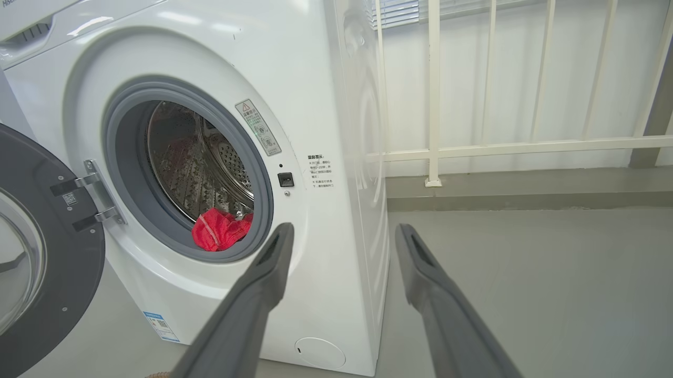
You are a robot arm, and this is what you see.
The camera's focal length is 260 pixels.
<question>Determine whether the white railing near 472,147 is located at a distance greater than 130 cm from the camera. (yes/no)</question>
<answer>no</answer>
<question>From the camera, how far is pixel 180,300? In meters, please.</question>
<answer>0.536 m</answer>
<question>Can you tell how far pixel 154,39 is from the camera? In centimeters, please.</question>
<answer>32.2 cm</answer>
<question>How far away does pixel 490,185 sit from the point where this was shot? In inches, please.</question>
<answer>42.6 in</answer>
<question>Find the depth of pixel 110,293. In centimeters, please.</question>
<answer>90.2 cm</answer>
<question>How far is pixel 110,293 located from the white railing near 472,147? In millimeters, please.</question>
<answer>1480 mm</answer>
